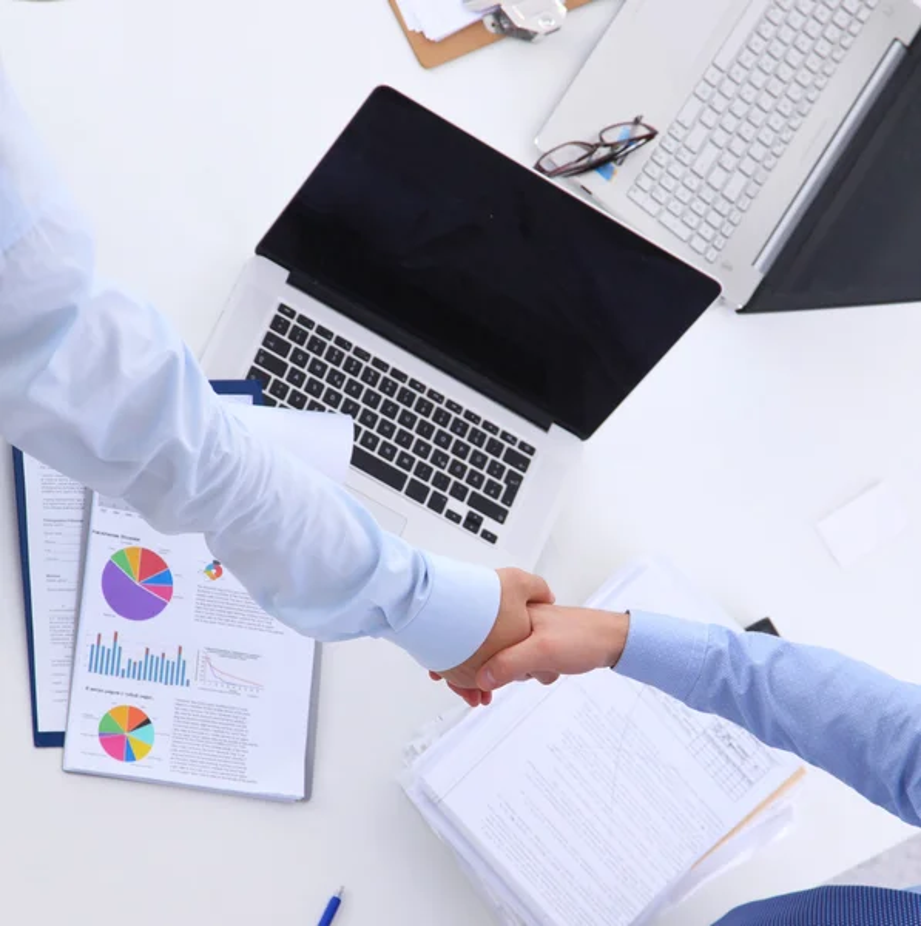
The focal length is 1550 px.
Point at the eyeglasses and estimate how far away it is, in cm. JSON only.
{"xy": [597, 152], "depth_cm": 147.8}
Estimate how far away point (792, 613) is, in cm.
151.4
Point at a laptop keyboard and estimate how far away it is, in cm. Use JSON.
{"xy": [395, 425], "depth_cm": 141.0}
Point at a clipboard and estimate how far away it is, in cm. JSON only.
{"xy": [28, 574], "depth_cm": 133.8}
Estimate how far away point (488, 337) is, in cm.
138.9
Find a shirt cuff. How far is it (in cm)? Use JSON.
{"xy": [451, 615], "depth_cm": 129.4}
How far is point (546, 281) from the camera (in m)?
1.308
